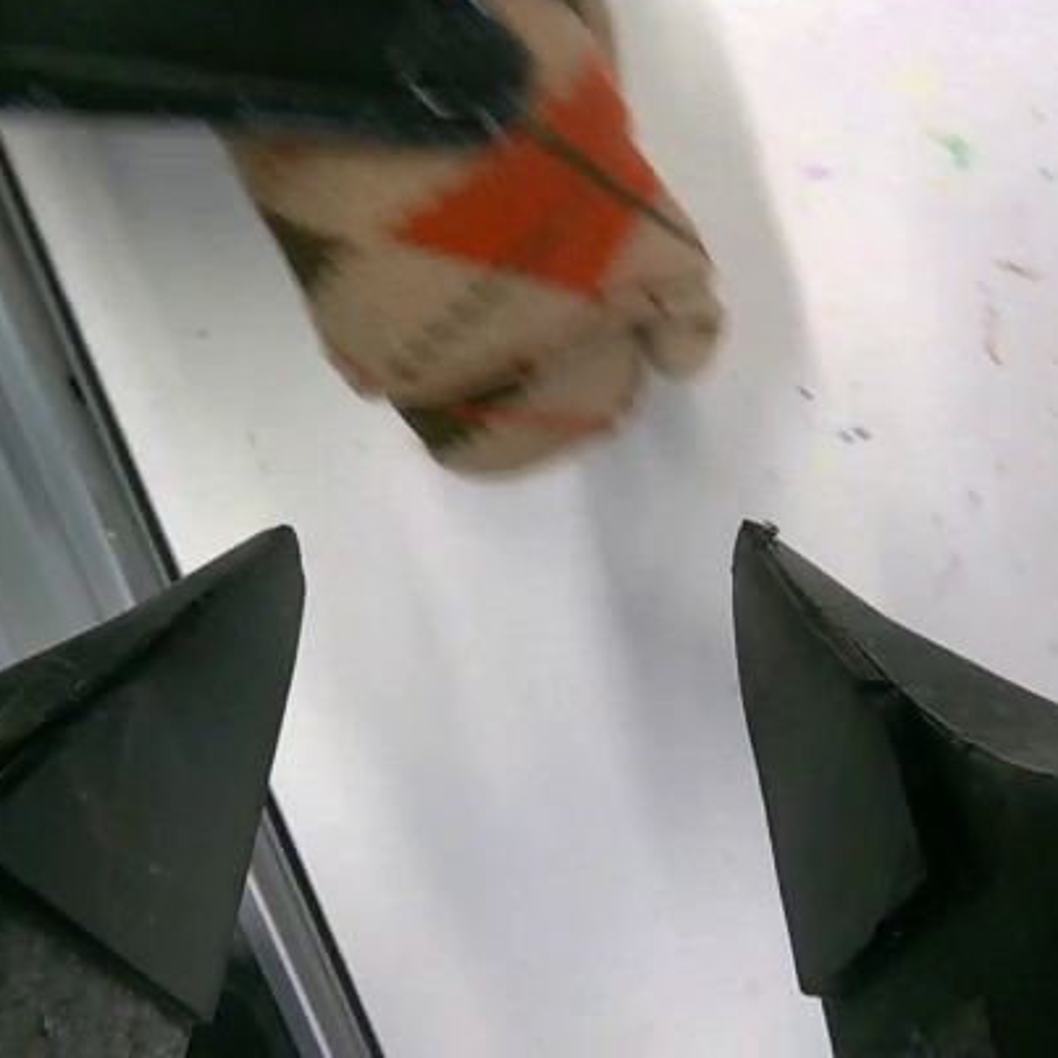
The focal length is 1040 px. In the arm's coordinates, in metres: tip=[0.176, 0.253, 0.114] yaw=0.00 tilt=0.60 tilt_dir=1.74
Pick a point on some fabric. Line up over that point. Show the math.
Fabric: at (502, 284)
Going straight down, the gripper lands at: (583, 374)
Error right in the picture ≈ -0.001 m
Error up in the picture ≈ 0.038 m
Picture right, in the arm's axes = (cos(yaw), sin(yaw)) = (cos(0.00), sin(0.00)) = (1.000, 0.000)
Picture up, in the arm's axes = (-sin(yaw), cos(yaw)) = (0.000, 1.000)
Move = error right × picture right + error up × picture up = -0.001 × (1.000, 0.000) + 0.038 × (0.000, 1.000) = (-0.001, 0.038) m
New position = tip + move = (0.176, 0.253) + (-0.001, 0.038) = (0.175, 0.291) m
Length of the move = √((-0.001)² + 0.038²) = 0.038 m
Lined up before moving (within 0.02 m)? 0.038 ≥ 0.02, so no
